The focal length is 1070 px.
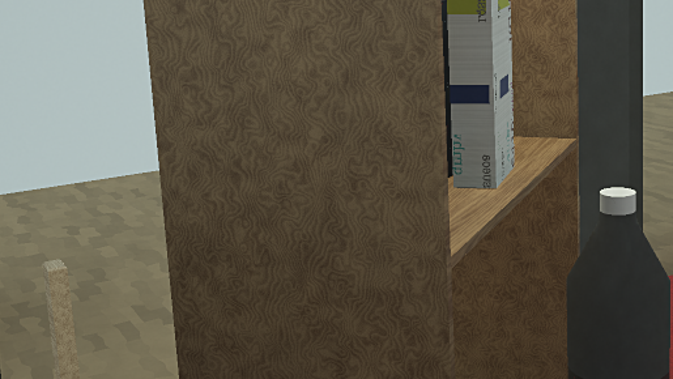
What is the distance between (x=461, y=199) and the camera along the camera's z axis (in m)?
0.903

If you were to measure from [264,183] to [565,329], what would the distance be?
0.502 metres

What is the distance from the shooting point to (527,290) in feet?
3.841

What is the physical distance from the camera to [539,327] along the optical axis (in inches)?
46.29

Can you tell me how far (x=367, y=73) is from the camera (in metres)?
0.737

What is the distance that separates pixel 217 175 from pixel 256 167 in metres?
0.035

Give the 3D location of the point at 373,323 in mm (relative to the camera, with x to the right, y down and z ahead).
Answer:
(27, 97, 785)

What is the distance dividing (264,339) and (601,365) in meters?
0.287

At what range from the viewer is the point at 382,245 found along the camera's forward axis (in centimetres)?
76.6

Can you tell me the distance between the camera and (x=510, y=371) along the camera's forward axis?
3.951 feet

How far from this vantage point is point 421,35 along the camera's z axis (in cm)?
71.3

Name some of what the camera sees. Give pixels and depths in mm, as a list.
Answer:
- box [480,73]: 905 mm
- bottle [616,333]: 884 mm

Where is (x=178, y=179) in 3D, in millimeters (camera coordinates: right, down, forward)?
(-120, -8, 826)

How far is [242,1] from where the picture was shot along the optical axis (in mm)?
764
